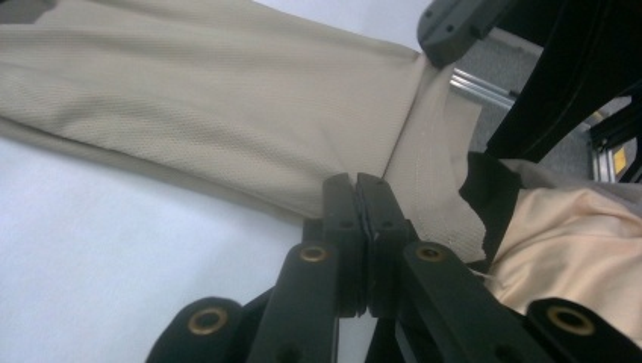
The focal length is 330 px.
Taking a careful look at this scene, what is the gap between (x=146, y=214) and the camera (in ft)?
0.346

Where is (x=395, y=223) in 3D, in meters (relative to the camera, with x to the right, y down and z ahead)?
(0.018, 0.010, 0.079)

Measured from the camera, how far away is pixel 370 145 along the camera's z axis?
0.437ft

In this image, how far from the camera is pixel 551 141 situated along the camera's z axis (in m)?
0.365

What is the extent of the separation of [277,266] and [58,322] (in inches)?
2.36

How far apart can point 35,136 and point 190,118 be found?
0.159 ft

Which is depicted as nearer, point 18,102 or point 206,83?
point 18,102

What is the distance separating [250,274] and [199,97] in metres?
0.080

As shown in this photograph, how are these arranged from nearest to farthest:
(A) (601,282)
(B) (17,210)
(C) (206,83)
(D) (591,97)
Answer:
(B) (17,210) → (C) (206,83) → (A) (601,282) → (D) (591,97)

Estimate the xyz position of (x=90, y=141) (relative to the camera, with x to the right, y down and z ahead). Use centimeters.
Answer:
(-7.8, -1.4, 11.0)

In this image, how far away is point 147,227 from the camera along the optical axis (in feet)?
0.337

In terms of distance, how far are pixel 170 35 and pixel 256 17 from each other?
45mm

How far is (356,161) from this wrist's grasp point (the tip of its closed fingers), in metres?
0.020

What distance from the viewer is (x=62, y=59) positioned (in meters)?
0.133

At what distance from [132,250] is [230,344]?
6.3 cm

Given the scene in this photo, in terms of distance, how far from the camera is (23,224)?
95 millimetres

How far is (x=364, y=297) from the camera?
0.267ft

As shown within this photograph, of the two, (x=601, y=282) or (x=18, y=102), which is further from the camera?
(x=601, y=282)

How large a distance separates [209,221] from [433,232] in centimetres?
7.7

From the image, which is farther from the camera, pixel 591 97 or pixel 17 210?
pixel 591 97

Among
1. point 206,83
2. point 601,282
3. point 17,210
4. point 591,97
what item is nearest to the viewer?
point 17,210

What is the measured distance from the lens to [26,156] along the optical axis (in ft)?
0.347

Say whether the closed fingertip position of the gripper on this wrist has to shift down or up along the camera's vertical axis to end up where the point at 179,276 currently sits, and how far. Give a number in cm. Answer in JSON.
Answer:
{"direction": "down", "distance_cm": 2.1}

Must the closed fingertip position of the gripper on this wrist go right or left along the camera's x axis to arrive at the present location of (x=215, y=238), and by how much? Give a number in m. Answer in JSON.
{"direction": "left", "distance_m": 0.044}

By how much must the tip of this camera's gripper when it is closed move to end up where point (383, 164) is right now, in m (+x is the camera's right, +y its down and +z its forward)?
(0.014, -0.014, 0.013)

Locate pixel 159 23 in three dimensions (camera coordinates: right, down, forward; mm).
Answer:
(-80, -79, 162)

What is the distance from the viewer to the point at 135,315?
0.090 metres
